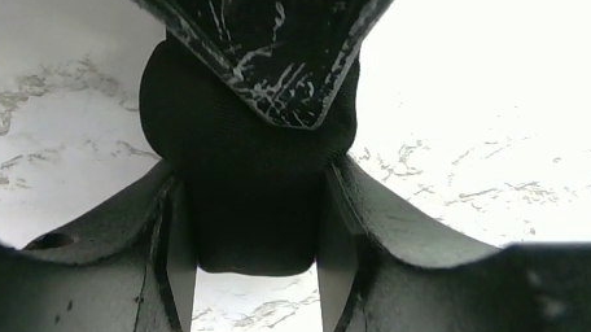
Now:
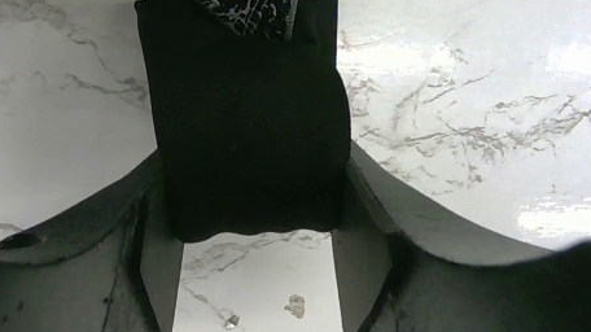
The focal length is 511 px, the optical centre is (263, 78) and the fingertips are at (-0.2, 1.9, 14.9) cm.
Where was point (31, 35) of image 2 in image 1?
[83, 104]
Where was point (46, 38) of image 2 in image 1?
[97, 106]
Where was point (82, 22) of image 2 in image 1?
[134, 90]
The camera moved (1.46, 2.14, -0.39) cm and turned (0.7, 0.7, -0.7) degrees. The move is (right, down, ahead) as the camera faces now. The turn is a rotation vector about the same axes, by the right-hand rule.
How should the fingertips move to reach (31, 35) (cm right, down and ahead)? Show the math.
In image 1: (83, 104)
Lens distortion: small
Without the rotation = (83, 104) rotated by (-0.7, -0.7, 0.7) degrees = (75, 108)
Shift in y = 108 - 35 = 73 px
Pixels from centre = 108 - 78 = 30 px
Depth = (focal length * move down - pixels from centre * move ahead) / shift = (511 * 2.14 - 30 * (-0.39)) / 73 = (1093.54 - (-11.7)) / 73 = 1105.24 / 73 = 15.1 cm
Right of the camera = (x - centre x) * depth / focal length = (31 - 263) * 15.1 / 511 = -6.9 cm
Down from the camera = (y - centre y) * depth / focal length = (35 - 78) * 15.1 / 511 = -1.3 cm
Offset = (right, down, depth) - fingertips = (-6.9, -1.3, 15.1) - (-0.2, 1.9, 14.9) = (-6.7, -3.2, 0.2) cm
Between the fingers? no
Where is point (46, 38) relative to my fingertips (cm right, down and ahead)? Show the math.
In image 1: (97, 106)
Lens distortion: small
Without the rotation = (97, 106) rotated by (-0.7, -0.7, 0.7) degrees = (90, 110)
Shift in y = 110 - 38 = 72 px
Pixels from centre = 110 - 78 = 32 px
Depth = (focal length * move down - pixels from centre * move ahead) / shift = (511 * 2.14 - 32 * (-0.39)) / 72 = (1093.54 - (-12.48)) / 72 = 1106.02 / 72 = 15.4 cm
Right of the camera = (x - centre x) * depth / focal length = (46 - 263) * 15.4 / 511 = -6.5 cm
Down from the camera = (y - centre y) * depth / focal length = (38 - 78) * 15.4 / 511 = -1.2 cm
Offset = (right, down, depth) - fingertips = (-6.5, -1.2, 15.4) - (-0.2, 1.9, 14.9) = (-6.3, -3.1, 0.5) cm
Between the fingers? no
